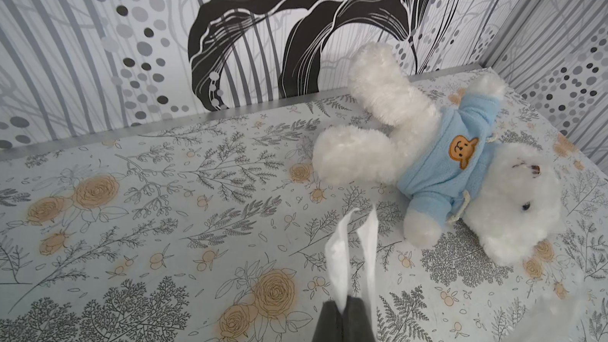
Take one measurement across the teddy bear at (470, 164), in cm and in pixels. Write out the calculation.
Actual size ≈ 27.6 cm
Endpoints: (330, 127), (560, 188)
Size in the image = sqrt((560 - 330)^2 + (188 - 127)^2) = 238 px
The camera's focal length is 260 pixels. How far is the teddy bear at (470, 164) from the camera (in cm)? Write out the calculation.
Depth = focal length * actual size / size in the image = 260 * 27.6 / 238 = 30.2 cm
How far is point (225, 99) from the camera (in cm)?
39.5
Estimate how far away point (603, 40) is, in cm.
50.0
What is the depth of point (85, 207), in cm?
27.1
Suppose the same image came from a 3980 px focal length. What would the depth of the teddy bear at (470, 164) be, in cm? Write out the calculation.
Depth = focal length * actual size / size in the image = 3980 * 27.6 / 238 = 461.5 cm
